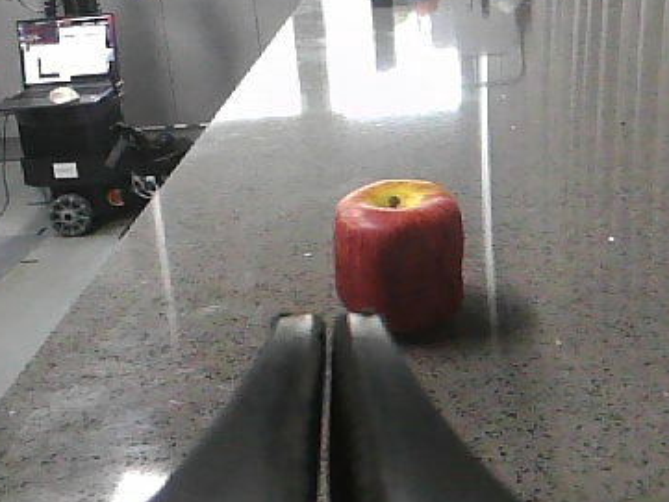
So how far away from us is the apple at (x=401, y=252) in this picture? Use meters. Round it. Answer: 0.41
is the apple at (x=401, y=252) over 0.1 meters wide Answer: Nope
